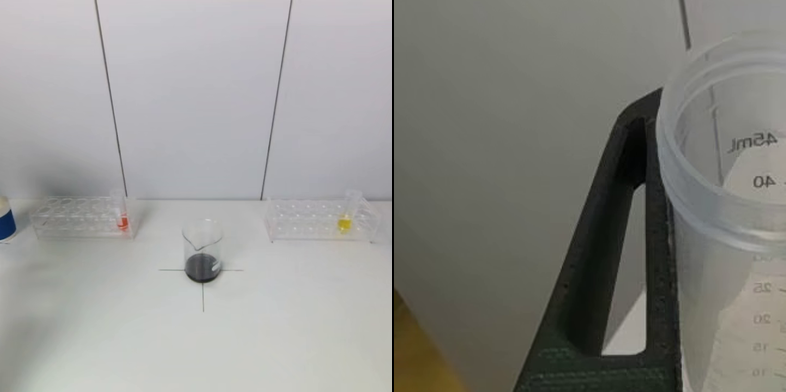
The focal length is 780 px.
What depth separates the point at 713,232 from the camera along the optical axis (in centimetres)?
10.0

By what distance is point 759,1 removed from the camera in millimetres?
330

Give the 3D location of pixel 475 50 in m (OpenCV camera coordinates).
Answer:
(-0.068, -0.090, 0.486)

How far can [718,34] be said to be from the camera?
35.9 centimetres

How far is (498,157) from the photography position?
57.5 centimetres

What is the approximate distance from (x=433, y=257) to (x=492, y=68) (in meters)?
0.354

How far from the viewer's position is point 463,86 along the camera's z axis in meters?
0.526

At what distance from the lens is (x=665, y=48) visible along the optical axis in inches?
15.26

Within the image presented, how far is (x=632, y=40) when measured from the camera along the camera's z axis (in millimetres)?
397

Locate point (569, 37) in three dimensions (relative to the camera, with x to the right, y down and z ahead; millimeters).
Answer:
(-10, -87, 425)

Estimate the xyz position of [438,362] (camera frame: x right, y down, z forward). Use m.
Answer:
(-0.241, 0.272, 1.342)

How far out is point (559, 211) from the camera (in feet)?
1.916

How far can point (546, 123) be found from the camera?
0.505 meters

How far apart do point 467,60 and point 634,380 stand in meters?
0.441
